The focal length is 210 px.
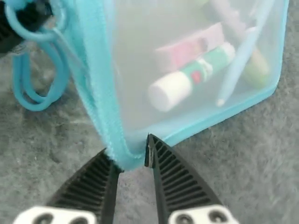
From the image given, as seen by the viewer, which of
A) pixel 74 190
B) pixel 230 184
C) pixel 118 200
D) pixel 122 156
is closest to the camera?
pixel 74 190

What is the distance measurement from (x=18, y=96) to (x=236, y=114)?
197 millimetres

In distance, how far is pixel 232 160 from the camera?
213 millimetres

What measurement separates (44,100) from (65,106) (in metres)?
0.02

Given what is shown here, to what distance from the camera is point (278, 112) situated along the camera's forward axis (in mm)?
228

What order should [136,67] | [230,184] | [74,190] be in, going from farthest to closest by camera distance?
[230,184]
[136,67]
[74,190]

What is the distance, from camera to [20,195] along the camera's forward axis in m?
0.17

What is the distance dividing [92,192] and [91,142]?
100 millimetres

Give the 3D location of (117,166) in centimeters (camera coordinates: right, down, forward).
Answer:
(-1.9, 2.9, 11.1)

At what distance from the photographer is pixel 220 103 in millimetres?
203

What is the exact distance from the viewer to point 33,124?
175 millimetres

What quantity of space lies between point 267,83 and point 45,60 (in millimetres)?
215

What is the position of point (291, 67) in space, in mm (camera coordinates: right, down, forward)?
(153, -50, 235)

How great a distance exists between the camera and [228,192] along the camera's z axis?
210 mm

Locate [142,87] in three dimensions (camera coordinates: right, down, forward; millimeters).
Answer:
(-9, -19, 165)

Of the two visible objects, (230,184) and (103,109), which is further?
(230,184)

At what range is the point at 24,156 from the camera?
172mm

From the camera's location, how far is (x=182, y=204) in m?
0.08

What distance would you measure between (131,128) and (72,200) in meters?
0.08

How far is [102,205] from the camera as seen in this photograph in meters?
0.08

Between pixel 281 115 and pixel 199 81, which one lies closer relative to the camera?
pixel 199 81

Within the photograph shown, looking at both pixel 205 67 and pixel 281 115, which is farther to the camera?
pixel 281 115
